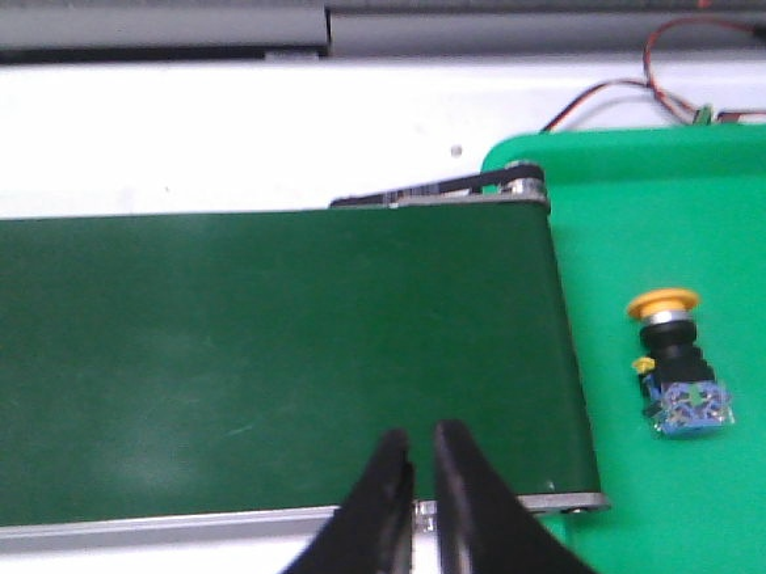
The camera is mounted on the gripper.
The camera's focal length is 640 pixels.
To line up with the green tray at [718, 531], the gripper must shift right.
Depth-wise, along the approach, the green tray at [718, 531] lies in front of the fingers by 16.6 cm.
